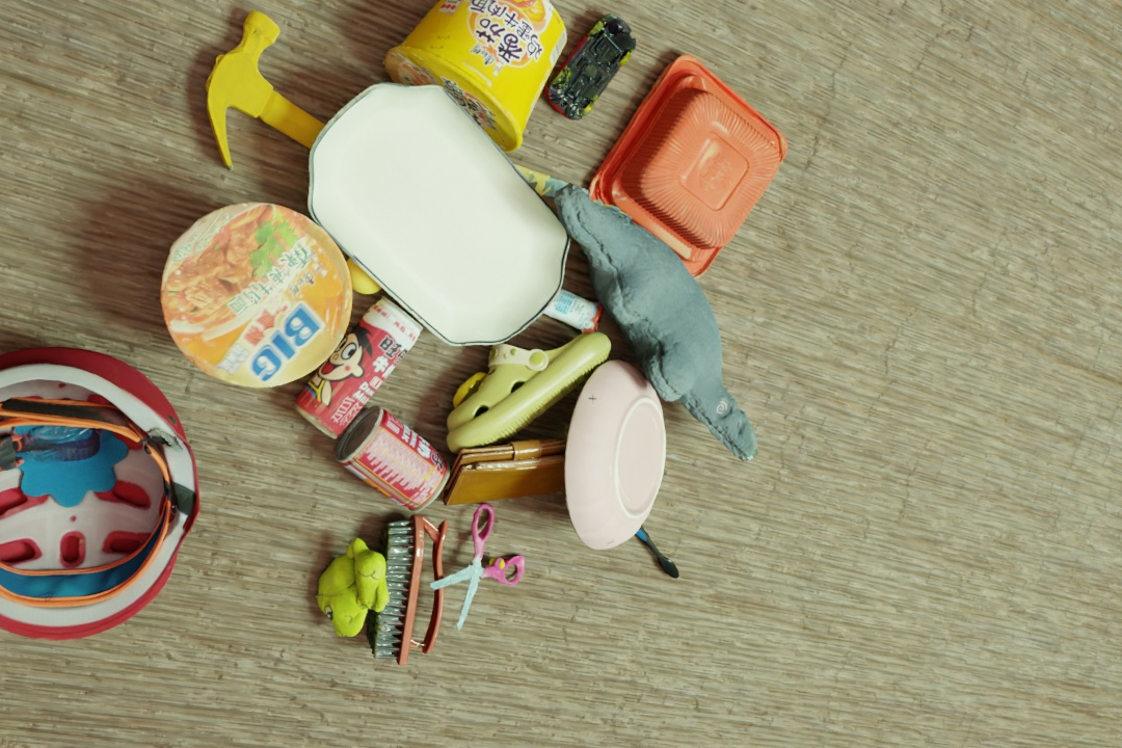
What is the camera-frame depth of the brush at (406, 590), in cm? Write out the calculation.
Opposite edges: (424, 516), (396, 661)
Actual span across the view ≈ 14.8 cm
Span in the image = √((424 - 396)² + (661 - 516)²) = 148 px
Focal length ≈ 950 px
Distance from the camera = focal length · actual span / span in the image = 950 · 14.8 / 148 = 95.0 cm
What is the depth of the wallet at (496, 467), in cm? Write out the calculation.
Opposite edges: (444, 488), (564, 473)
Actual span across the view ≈ 12.0 cm
Span in the image = √((564 - 444)² + (488 - 473)²) = 121 px
Distance from the camera = focal length · actual span / span in the image = 950 · 12.0 / 121 = 94.2 cm
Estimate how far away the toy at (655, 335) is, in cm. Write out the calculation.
Opposite edges: (583, 188), (747, 459)
Actual span across the view ≈ 31.4 cm
Span in the image = √((747 - 583)² + (459 - 188)²) = 317 px
Distance from the camera = focal length · actual span / span in the image = 950 · 31.4 / 317 = 94.1 cm
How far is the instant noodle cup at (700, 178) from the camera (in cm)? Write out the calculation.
Opposite edges: (741, 97), (643, 227)
Actual span across the view ≈ 16.3 cm
Span in the image = √((741 - 643)² + (227 - 97)²) = 163 px
Distance from the camera = focal length · actual span / span in the image = 950 · 16.3 / 163 = 95.0 cm
